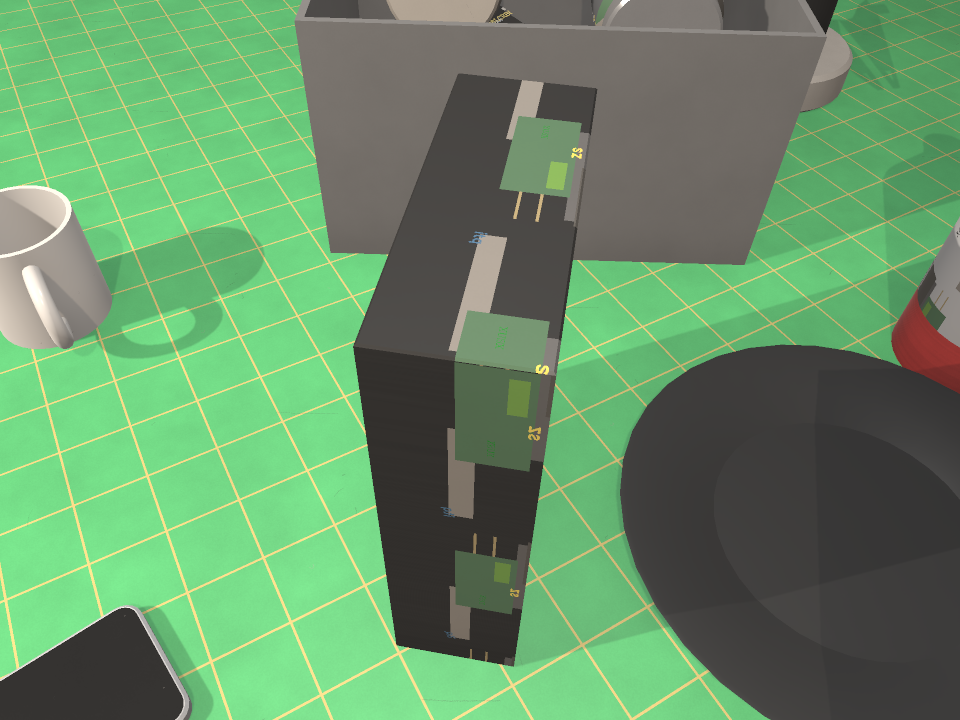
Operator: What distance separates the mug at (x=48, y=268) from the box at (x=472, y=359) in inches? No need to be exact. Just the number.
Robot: 14
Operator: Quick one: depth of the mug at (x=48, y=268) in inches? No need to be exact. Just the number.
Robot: 18
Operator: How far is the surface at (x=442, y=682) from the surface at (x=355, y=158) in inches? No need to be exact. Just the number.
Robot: 13
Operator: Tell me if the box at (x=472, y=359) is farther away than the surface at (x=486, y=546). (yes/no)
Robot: no
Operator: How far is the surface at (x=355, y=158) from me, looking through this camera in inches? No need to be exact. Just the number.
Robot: 20
